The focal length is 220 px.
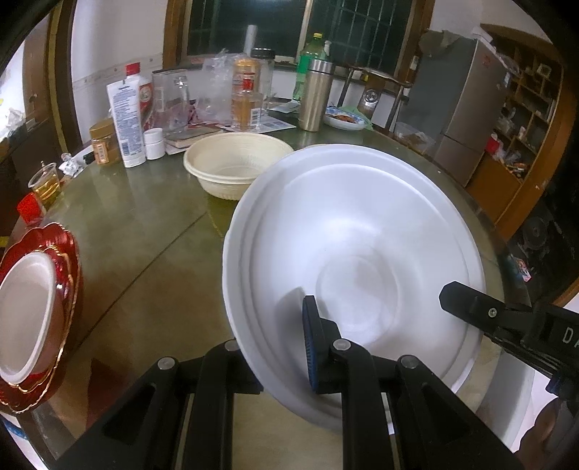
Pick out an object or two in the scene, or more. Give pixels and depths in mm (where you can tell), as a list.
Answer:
- cream bowl (237, 165): 319 mm
- white plate (347, 253): 144 mm
- white bowl (25, 315)

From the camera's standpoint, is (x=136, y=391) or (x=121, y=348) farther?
(x=121, y=348)

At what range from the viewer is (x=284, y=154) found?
0.943ft

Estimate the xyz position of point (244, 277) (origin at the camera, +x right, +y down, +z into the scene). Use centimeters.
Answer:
(-1.6, 1.3, 8.3)

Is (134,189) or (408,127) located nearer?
(134,189)

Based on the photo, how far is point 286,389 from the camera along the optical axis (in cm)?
6.6

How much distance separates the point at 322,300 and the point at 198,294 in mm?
136

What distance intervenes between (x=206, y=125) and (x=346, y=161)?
1.417ft

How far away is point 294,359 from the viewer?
3.86 inches

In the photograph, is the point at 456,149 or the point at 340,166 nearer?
the point at 340,166

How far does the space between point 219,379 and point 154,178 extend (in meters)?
0.363

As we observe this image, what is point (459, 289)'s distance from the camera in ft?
0.323

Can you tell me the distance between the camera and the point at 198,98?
400 mm

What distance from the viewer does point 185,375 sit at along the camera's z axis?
65 millimetres

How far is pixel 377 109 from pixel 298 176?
63.10 inches

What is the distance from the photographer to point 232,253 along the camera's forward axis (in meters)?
0.081

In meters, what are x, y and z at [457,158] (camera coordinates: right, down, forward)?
(1.259, -0.637, 1.195)

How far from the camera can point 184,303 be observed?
0.654ft
